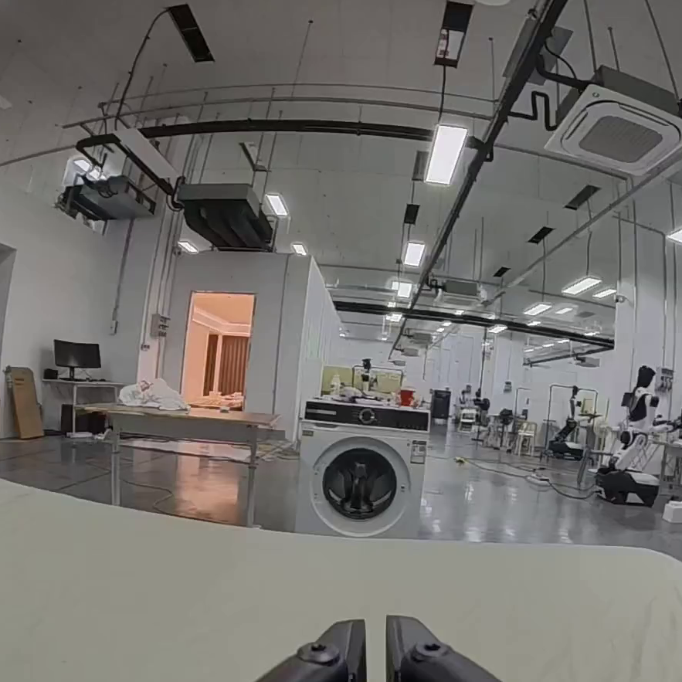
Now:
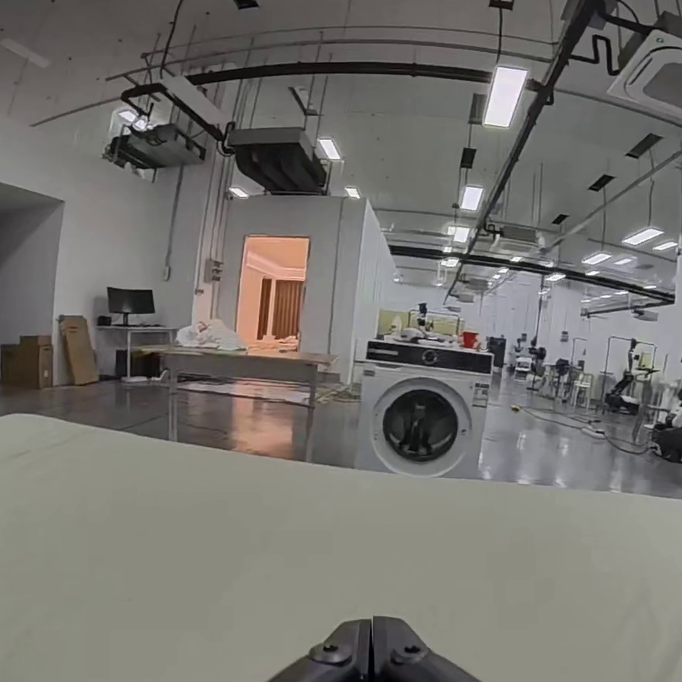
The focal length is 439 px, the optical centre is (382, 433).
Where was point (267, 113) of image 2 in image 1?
[217, 168]
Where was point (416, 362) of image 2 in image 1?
[354, 422]
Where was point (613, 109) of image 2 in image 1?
[551, 163]
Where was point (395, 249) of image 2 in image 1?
[339, 305]
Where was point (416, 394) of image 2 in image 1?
[355, 452]
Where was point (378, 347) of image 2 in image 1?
[316, 407]
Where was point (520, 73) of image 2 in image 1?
[461, 131]
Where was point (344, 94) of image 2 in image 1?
[292, 151]
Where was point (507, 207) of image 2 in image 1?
[449, 262]
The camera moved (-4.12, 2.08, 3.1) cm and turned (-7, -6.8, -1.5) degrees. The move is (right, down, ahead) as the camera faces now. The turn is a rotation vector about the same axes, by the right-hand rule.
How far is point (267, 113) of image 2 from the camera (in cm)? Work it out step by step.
Match in image 1: (217, 168)
Lens distortion: too large to triangulate
Estimated depth ≈ 672.7 cm
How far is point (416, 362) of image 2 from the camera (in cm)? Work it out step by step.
Match in image 1: (354, 422)
Lens distortion: small
With the camera's turn undone = (354, 422) rotated by (7, 6.8, 1.5) degrees = (407, 368)
Disparity in x = 407 - 416 = -9 px, too small to triangulate
Estimated depth ≈ 196.9 cm
